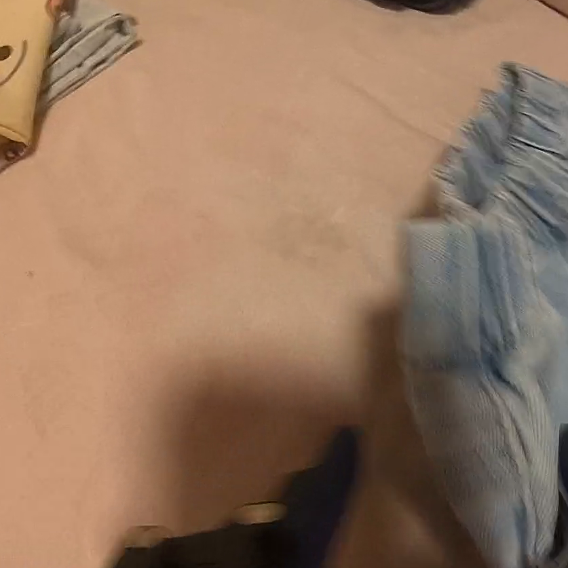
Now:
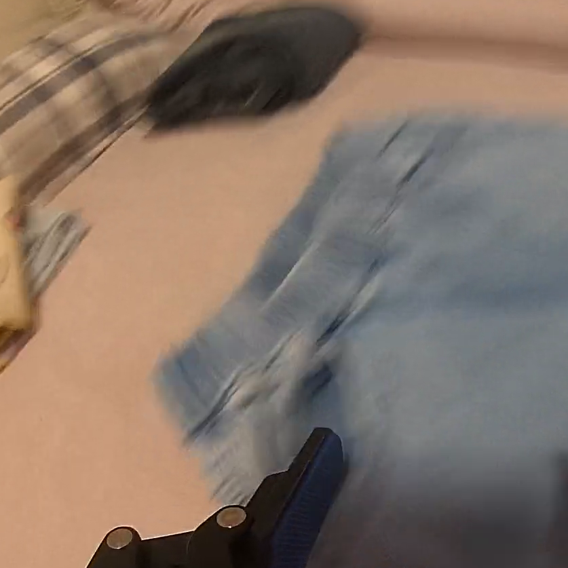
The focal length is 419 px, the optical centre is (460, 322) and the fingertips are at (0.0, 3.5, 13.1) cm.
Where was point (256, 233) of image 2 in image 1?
[375, 140]
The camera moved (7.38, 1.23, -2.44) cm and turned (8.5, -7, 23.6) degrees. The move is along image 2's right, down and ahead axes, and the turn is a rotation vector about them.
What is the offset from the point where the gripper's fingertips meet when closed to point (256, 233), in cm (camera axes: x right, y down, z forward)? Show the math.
Match in image 1: (375, 140)
Lens distortion: too large to triangulate
Depth: about 20.7 cm
Right of the camera: about -11.2 cm
Down from the camera: about -4.9 cm
Offset = (right, down, depth) - fingertips = (-11.2, -4.9, 20.7) - (0.0, 3.5, 13.1) = (-11.2, -8.4, 7.6) cm
Between the fingers? no
